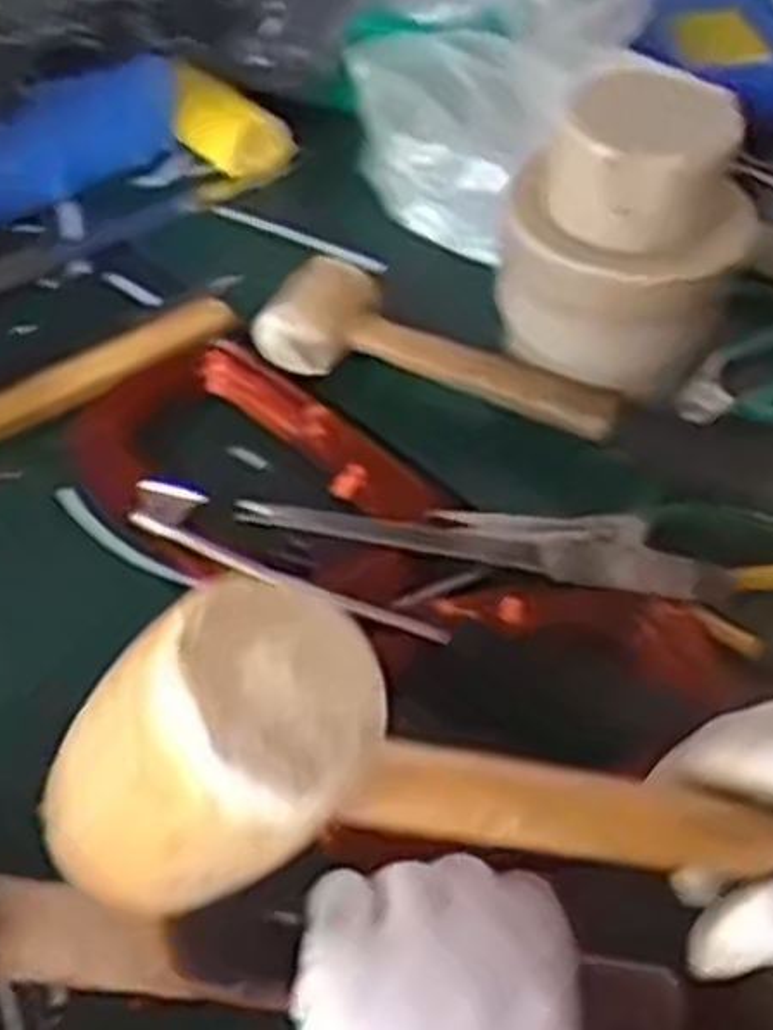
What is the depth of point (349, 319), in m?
0.609
